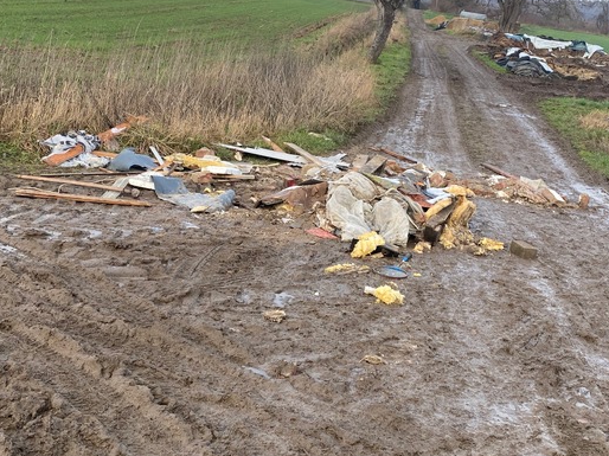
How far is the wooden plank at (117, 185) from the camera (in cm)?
753.1
